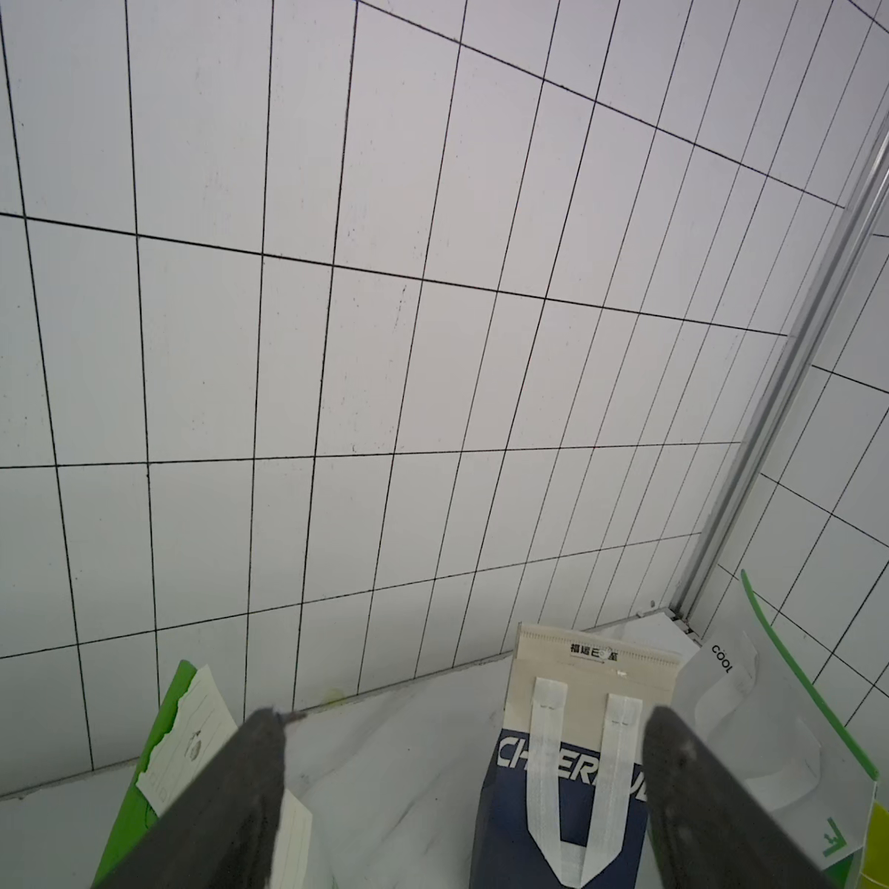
Operator: Are my finger tips less than 10 inches off from the navy bag at pixel 553,808?
Robot: Nope
